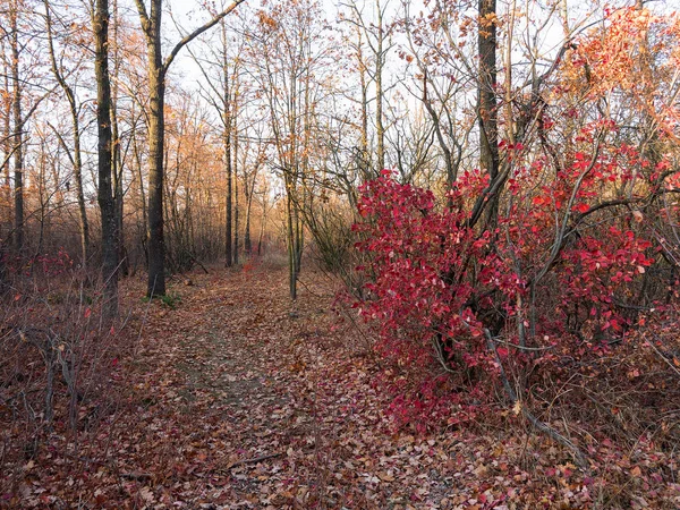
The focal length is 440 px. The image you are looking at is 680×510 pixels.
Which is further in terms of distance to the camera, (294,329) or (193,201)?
(193,201)

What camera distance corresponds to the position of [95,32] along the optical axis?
340 inches

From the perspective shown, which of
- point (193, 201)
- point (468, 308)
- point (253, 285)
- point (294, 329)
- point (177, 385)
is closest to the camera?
point (468, 308)

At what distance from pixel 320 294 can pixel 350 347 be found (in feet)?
16.0

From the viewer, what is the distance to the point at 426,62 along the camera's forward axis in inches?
234

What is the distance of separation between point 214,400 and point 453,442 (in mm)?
3217

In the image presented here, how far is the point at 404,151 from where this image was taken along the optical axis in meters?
8.06

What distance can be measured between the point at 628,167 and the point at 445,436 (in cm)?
359

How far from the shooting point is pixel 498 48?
239 inches

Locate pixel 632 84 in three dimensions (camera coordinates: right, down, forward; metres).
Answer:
(2.88, -1.68, 4.36)

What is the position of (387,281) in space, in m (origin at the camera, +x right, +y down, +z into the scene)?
(0.53, 0.30, 5.03)

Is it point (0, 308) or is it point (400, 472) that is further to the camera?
point (0, 308)

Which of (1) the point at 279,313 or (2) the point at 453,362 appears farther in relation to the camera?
(1) the point at 279,313

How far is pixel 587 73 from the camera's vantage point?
449 cm

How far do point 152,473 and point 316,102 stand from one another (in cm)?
1158

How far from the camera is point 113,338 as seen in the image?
16.2 ft

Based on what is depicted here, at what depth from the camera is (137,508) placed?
3.61 meters

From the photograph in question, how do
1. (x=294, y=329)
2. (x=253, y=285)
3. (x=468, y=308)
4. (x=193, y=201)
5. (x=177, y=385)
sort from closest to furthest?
(x=468, y=308)
(x=177, y=385)
(x=294, y=329)
(x=253, y=285)
(x=193, y=201)

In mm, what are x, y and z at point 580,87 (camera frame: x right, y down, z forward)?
(2518, -1748, 4629)

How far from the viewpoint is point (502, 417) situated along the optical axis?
4672 mm

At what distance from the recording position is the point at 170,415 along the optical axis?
542 centimetres

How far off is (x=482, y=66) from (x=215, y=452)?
223 inches

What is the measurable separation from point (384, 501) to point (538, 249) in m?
2.89
